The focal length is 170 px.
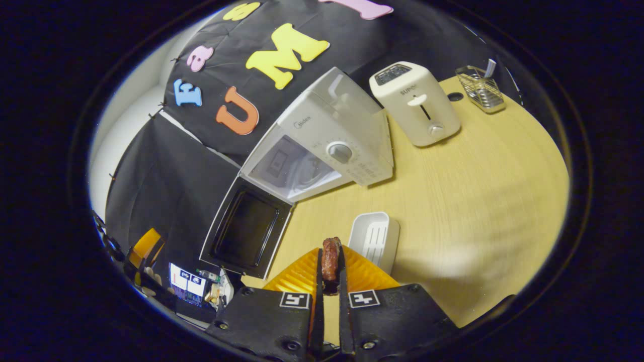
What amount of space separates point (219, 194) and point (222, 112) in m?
0.685

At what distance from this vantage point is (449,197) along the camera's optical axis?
0.194 metres

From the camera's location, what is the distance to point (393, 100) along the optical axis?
0.719 feet

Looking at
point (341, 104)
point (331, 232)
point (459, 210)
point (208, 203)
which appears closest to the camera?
point (459, 210)

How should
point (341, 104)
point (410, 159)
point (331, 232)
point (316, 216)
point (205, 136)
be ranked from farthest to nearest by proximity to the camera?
point (205, 136)
point (316, 216)
point (331, 232)
point (410, 159)
point (341, 104)

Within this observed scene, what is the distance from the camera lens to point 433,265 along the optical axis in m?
0.155

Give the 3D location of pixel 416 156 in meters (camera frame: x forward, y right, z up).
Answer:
(0.293, 0.193, 0.067)

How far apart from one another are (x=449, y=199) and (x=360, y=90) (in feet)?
1.217

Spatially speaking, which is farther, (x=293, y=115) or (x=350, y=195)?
(x=350, y=195)

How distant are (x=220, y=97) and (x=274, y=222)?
0.877m

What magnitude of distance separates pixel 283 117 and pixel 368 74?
0.510 meters

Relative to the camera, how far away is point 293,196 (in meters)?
0.534

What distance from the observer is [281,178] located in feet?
1.880

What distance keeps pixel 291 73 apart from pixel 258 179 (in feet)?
1.850

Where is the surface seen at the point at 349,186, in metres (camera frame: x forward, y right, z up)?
(0.417, 0.067, -0.004)

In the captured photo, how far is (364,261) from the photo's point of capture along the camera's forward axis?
105mm

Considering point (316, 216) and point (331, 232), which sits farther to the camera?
point (316, 216)

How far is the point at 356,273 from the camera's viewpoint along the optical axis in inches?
3.47

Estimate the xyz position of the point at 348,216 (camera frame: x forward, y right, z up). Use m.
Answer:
(0.354, 0.055, -0.081)

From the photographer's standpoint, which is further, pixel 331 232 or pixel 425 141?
pixel 331 232

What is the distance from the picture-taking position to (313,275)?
0.087m

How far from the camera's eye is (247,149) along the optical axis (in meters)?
0.905

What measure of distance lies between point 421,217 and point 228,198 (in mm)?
508
